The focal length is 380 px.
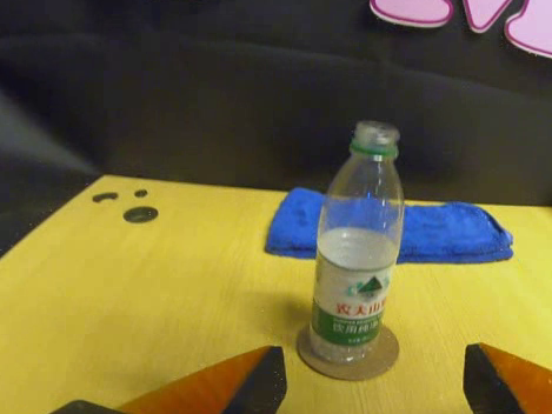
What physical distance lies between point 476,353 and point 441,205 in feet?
1.587

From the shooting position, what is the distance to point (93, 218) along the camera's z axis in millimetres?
550

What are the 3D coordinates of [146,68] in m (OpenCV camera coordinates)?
(-0.217, -0.237, 0.538)

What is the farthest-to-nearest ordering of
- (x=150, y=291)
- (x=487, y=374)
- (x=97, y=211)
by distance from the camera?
(x=97, y=211) > (x=150, y=291) > (x=487, y=374)

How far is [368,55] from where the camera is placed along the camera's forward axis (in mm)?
481

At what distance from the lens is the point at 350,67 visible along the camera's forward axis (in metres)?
0.497

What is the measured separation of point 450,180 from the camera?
1.926ft

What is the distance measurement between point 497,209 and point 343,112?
35.5 centimetres

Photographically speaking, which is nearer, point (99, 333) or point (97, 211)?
point (99, 333)

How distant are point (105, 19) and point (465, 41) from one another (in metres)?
0.560

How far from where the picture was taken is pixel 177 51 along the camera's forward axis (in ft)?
1.692

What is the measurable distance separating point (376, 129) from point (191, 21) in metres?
0.400

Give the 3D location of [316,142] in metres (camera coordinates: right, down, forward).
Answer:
(0.061, -0.113, 0.577)

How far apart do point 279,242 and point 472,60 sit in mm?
410

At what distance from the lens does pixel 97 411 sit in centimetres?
8.9

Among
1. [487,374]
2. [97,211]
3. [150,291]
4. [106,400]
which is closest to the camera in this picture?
[487,374]

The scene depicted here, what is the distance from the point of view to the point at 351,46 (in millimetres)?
476

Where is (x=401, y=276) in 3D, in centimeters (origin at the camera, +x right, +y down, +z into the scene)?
(15.4, 10.2, 44.6)

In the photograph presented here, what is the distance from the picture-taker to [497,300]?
0.389m

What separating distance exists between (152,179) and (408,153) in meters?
0.450

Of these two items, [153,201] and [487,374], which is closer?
[487,374]

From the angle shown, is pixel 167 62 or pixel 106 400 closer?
pixel 106 400

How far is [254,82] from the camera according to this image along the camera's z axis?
0.532 metres
